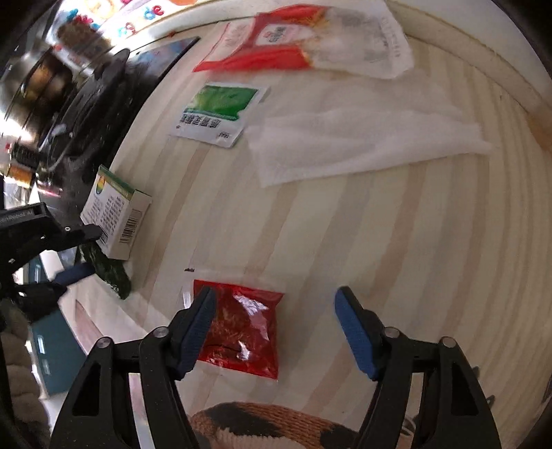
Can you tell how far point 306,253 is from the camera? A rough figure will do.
6 inches.
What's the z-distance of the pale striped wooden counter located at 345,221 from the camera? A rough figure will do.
6 inches.
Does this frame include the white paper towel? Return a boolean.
True
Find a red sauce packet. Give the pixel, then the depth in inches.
241,327, 5 inches
